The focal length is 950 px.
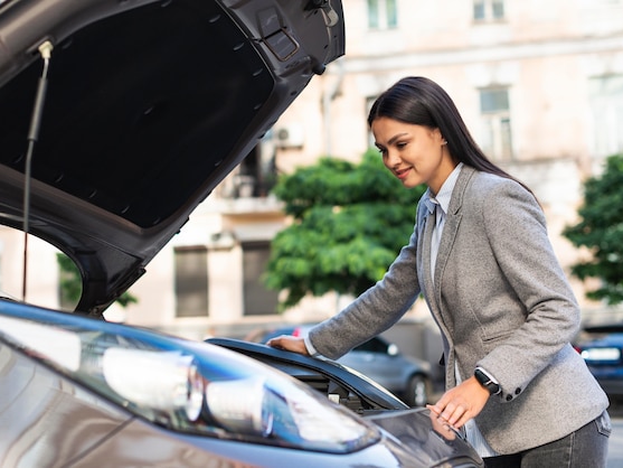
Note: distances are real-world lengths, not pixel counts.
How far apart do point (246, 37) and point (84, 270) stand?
1202 mm

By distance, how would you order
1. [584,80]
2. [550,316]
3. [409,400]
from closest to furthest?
[550,316]
[409,400]
[584,80]

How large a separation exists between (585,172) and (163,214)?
64.5 ft

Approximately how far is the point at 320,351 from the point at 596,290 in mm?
15572

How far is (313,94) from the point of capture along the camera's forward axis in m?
23.3

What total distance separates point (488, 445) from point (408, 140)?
800mm

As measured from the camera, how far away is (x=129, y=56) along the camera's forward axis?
99.1 inches

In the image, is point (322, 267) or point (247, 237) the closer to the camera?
point (322, 267)

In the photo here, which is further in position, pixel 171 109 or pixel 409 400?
pixel 409 400

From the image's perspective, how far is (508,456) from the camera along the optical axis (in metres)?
2.41

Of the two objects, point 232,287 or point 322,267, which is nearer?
point 322,267

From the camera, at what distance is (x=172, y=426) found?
1.59m

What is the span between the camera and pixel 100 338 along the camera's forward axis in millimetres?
1747

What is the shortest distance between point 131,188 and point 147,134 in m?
0.27

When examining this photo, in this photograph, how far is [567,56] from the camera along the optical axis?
2205 cm

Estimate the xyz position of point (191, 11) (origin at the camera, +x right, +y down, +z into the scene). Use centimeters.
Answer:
(-30, -55, 237)

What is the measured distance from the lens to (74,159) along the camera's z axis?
2905 millimetres

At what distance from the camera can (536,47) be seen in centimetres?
2218

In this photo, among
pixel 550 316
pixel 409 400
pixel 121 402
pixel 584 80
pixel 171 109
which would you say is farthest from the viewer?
pixel 584 80

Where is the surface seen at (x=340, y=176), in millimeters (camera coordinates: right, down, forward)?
(553, -1097, 18120)

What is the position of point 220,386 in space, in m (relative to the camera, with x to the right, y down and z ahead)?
(-0.16, 0.27, 1.71)

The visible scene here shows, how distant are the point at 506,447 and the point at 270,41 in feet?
4.01

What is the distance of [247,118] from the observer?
9.93 ft
